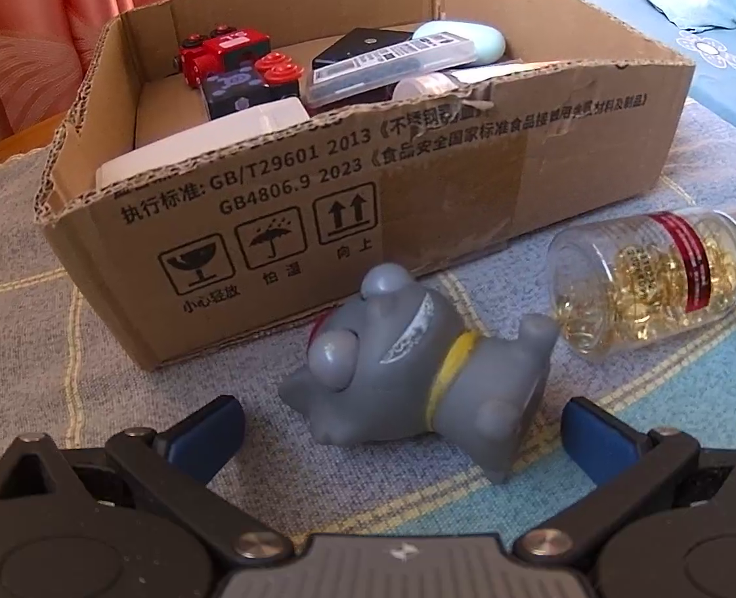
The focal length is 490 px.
which nearer pixel 457,124 vs pixel 211,96 - Pixel 457,124.
more remote of pixel 381,10 and pixel 402,132 - Pixel 381,10.
camera range to pixel 574,400 - 12 cm.
camera range to pixel 46,86 - 36 cm.
depth at pixel 337,525 - 13 cm.
